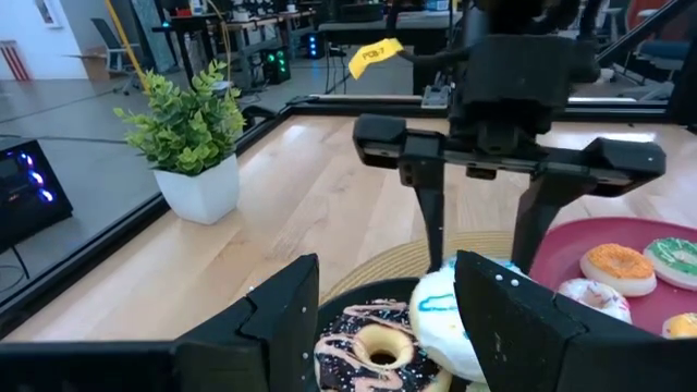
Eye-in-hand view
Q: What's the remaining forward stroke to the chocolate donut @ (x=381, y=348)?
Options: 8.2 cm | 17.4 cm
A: 8.2 cm
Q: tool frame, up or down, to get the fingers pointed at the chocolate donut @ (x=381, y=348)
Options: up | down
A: down
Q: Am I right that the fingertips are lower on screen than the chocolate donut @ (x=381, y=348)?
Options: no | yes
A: no
